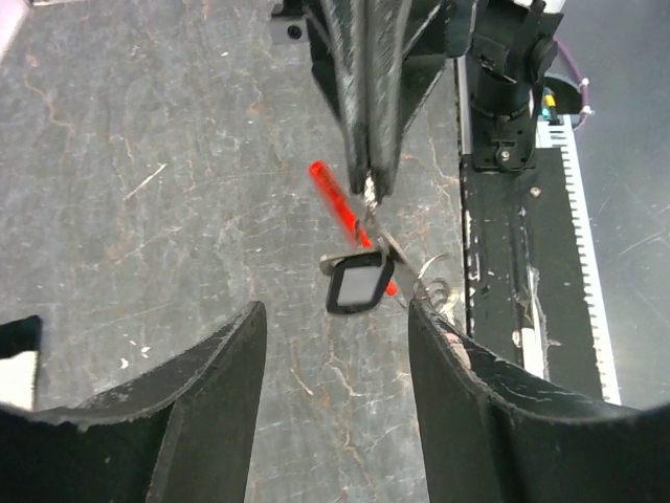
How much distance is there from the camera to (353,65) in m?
0.121

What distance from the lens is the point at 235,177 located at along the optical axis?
0.560 m

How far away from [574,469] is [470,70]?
0.603 metres

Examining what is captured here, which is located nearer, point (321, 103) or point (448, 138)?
point (448, 138)

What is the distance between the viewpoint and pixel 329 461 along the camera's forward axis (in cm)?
40.8

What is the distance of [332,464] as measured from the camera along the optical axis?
406 millimetres

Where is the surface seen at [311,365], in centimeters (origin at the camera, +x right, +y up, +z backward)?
(-2.3, -11.3, -44.8)

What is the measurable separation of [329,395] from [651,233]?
369 millimetres

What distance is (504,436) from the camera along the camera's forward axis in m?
0.061

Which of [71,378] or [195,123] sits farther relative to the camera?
[195,123]

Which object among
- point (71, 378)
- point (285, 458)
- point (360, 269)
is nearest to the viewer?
point (360, 269)

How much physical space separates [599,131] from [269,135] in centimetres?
39.8

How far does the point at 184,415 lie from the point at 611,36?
27.98 inches

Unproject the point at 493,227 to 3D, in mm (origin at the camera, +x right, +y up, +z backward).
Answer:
(172, 25, -487)

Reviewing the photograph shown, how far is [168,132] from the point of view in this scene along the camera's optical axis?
23.91 inches

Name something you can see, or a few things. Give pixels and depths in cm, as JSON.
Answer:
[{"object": "black-tagged metal key", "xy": [356, 285], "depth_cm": 14.5}]

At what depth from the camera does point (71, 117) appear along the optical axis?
0.642m

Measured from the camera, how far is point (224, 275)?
50.3 cm
